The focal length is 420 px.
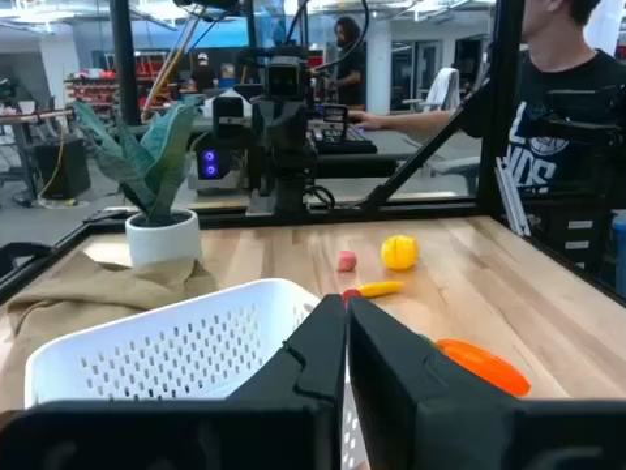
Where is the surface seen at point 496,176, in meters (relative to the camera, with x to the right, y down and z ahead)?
(0.314, -0.100, 0.728)

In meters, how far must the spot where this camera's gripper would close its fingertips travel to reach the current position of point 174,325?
0.25

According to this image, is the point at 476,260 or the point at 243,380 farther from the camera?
the point at 476,260

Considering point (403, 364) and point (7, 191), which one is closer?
point (403, 364)

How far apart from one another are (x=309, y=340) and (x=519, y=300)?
1.286ft

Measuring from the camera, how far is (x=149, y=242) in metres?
0.52

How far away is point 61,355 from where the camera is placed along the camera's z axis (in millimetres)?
272

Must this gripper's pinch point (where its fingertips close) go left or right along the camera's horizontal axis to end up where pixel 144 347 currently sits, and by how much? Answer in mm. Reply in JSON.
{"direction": "left", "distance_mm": 138}

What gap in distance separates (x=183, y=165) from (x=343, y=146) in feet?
1.88

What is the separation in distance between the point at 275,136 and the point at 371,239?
0.23m

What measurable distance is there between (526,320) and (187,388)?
299mm

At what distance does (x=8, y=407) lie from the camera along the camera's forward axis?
29.0 centimetres

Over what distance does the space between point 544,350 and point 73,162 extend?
380.0cm

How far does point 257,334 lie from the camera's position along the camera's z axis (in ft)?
1.19

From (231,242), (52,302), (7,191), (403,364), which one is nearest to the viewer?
(403,364)

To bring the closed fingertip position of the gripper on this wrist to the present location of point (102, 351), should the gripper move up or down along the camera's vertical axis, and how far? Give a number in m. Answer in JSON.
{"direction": "down", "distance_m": 0.064}

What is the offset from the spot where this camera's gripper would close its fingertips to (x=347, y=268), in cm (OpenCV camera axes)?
(3.6, 2.3, 43.8)

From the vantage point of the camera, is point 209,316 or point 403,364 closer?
point 403,364

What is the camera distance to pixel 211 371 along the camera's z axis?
0.34 m

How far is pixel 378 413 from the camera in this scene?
0.239 ft

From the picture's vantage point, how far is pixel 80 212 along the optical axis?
3.10 metres

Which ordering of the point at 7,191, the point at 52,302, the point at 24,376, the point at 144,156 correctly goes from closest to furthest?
1. the point at 24,376
2. the point at 52,302
3. the point at 144,156
4. the point at 7,191

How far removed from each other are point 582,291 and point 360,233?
0.31 m

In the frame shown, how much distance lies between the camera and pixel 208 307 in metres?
0.34

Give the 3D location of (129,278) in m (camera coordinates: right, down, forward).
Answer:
(-0.188, 0.045, 0.429)

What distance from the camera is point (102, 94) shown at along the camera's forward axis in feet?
12.18

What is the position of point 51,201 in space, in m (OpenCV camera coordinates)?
(-2.101, -0.267, 3.334)
